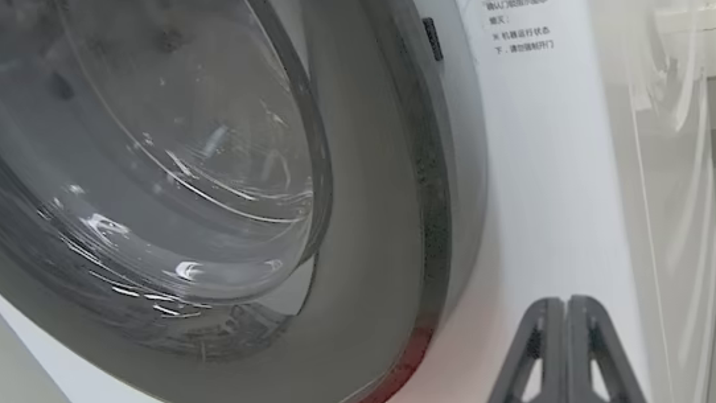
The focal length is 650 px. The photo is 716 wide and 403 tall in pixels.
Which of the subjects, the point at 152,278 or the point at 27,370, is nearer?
the point at 152,278

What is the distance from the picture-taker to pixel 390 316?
39.7 centimetres

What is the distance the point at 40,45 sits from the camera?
1.833ft

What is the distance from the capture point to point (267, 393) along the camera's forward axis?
0.509 meters

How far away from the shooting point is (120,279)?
57.5 centimetres

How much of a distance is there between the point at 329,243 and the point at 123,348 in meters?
0.255

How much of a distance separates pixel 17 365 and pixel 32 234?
876 mm

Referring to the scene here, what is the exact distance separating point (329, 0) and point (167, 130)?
27.0cm

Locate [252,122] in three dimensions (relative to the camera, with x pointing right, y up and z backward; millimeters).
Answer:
(-69, 54, -495)

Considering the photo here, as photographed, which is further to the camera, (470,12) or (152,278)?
(152,278)

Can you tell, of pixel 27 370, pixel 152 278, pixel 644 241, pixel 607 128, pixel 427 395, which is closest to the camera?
pixel 607 128

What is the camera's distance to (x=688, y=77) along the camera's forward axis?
57.2cm

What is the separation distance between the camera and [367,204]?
0.372m

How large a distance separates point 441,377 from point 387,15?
10.80 inches

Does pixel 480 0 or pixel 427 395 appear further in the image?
pixel 427 395

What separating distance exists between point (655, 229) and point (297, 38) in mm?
251

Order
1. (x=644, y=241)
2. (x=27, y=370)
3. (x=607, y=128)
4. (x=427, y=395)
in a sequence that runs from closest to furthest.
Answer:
(x=607, y=128) < (x=644, y=241) < (x=427, y=395) < (x=27, y=370)

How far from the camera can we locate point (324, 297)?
43.4cm

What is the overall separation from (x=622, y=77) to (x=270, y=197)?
282mm

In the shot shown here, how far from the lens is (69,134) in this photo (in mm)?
598

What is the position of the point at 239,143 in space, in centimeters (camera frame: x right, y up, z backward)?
(-8.2, 4.1, -52.0)

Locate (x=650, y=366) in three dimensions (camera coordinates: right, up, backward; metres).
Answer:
(0.184, -0.106, -0.381)

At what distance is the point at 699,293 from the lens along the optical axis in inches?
23.78
